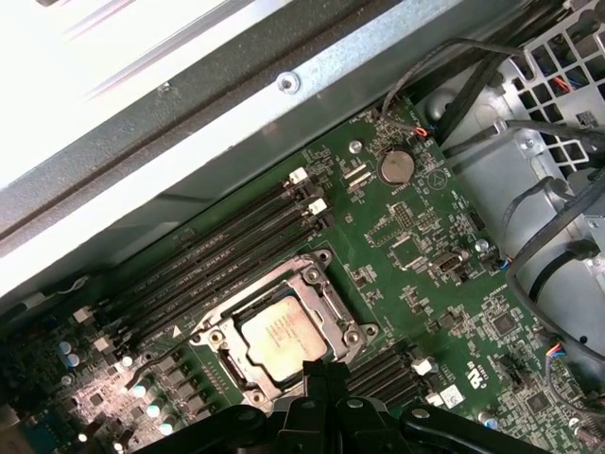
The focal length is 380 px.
The cpu: how wide?
=> My estimate is 4.5cm.
What is the distance between the camera and the cpu?
=> 22.6cm, roughly.
